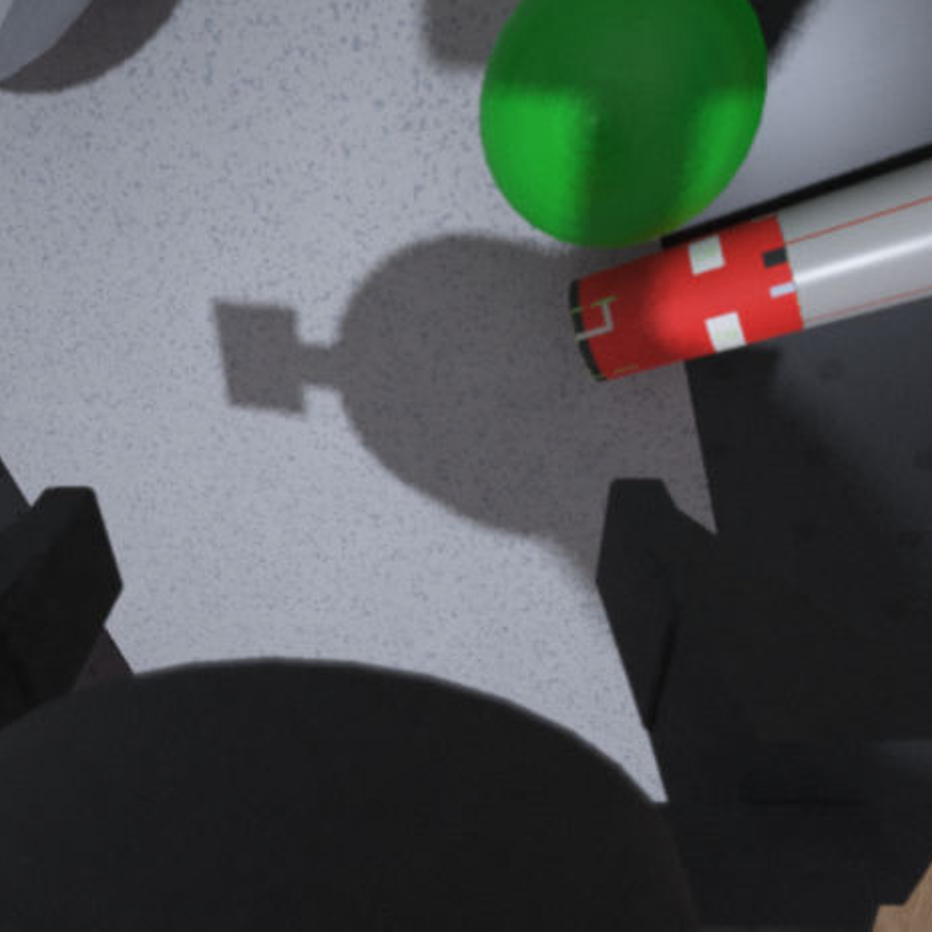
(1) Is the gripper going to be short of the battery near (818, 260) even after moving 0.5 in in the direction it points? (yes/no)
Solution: yes
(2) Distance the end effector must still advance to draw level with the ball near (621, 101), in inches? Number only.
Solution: 0.7
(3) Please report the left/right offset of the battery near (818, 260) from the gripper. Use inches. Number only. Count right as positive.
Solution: 2.9
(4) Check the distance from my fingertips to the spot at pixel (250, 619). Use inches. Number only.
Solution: 5.8
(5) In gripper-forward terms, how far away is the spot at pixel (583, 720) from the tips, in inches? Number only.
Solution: 2.0
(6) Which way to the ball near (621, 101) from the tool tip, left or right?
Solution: right
